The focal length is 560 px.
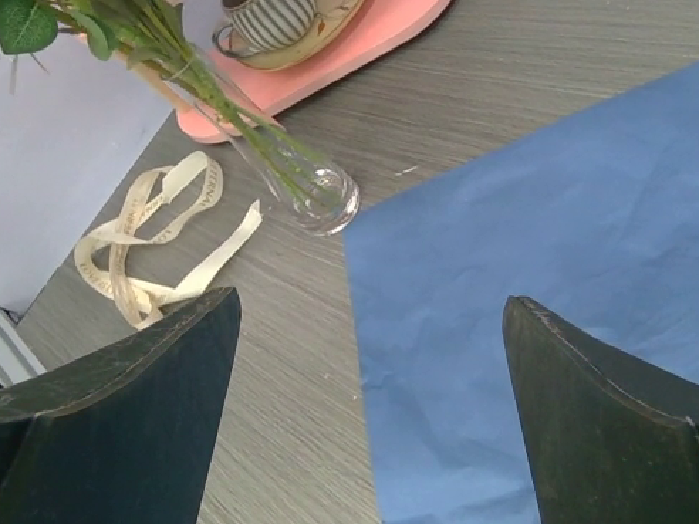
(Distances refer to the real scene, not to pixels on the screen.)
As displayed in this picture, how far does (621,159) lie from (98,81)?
2.230ft

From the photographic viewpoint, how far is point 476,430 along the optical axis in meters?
0.39

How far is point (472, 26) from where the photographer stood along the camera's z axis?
55.8 cm

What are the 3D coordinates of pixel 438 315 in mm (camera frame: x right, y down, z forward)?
(71, 43, 441)

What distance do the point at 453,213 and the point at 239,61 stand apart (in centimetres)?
33.2

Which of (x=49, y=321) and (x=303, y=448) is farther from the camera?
(x=49, y=321)

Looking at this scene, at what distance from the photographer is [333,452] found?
438 mm

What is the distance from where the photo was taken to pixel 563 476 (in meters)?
0.10

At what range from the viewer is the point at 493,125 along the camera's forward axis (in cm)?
49.2

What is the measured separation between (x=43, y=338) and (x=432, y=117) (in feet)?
1.77

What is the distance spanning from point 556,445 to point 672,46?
452mm

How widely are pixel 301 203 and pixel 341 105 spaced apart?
0.15m

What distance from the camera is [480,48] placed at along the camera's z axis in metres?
0.54

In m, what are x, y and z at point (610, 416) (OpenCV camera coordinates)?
(0.039, 0.023, 0.082)

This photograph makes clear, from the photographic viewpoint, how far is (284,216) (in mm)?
578

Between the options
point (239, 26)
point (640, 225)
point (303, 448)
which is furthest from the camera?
point (239, 26)

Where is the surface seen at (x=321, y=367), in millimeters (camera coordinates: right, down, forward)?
(-23, 89, 476)

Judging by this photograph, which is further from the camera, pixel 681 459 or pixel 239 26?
pixel 239 26

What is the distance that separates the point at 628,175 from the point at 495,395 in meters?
0.19

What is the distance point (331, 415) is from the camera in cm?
45.2

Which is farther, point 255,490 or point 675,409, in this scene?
point 255,490

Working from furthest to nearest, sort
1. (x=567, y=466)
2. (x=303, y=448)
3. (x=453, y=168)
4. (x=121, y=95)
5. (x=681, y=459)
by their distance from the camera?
(x=121, y=95)
(x=453, y=168)
(x=303, y=448)
(x=567, y=466)
(x=681, y=459)

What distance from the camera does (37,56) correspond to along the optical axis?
2.324ft
